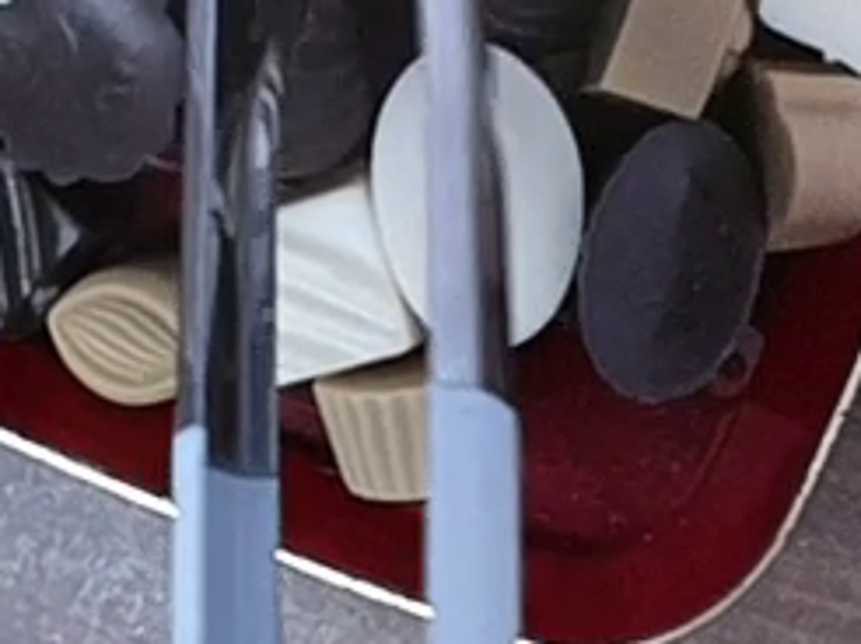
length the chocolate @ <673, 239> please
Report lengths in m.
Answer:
My estimate is 0.04 meters.
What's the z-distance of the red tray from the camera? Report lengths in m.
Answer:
0.17 meters.
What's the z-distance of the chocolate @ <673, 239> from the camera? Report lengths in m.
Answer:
0.15 meters.
